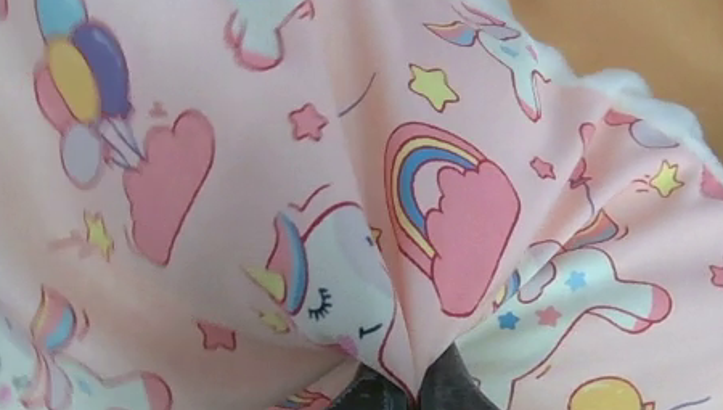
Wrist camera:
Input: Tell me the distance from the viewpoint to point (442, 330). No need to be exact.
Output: 5 inches
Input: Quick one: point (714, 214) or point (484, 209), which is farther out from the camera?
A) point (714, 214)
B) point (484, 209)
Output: A
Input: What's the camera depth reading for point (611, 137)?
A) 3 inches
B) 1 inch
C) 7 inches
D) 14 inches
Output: C
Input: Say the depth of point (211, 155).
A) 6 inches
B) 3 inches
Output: A
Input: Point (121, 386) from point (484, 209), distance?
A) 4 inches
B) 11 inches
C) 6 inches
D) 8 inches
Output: A
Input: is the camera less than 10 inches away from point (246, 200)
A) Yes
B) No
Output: A
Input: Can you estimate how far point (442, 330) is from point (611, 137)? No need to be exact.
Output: 3 inches
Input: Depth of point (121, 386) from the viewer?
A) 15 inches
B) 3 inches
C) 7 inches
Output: C
